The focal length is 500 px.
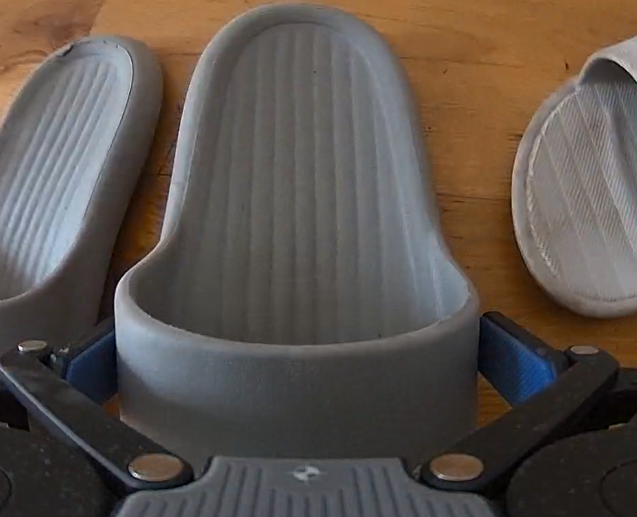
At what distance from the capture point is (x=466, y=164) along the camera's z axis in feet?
0.706

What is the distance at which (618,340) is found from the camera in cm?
18.6

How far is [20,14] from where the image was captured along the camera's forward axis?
28.8 cm

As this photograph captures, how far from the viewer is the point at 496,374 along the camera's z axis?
0.366ft

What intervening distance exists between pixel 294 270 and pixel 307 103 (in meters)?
0.056

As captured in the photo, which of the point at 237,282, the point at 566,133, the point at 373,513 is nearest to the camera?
the point at 373,513

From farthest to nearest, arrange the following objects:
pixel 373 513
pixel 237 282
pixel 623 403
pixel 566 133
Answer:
pixel 566 133, pixel 237 282, pixel 623 403, pixel 373 513

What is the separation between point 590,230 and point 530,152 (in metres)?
0.042

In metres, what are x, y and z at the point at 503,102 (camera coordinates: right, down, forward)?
(0.087, -0.071, 0.220)

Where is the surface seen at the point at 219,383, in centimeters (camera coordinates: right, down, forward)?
(-1.9, 2.5, 9.7)

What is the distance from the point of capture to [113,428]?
68 mm

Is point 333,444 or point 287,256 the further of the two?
point 287,256

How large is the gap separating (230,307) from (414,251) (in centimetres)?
5.3

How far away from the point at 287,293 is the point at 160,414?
0.172 ft

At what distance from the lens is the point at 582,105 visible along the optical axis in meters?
0.202

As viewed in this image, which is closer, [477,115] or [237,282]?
[237,282]

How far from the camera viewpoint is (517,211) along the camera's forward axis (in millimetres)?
196

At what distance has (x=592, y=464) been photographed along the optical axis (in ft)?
0.182

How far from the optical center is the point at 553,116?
0.670 feet

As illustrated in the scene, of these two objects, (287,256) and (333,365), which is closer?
(333,365)

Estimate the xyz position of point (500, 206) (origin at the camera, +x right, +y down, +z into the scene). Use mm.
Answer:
(78, -21, 209)

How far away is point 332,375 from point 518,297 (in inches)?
4.98

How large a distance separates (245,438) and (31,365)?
4.4 cm
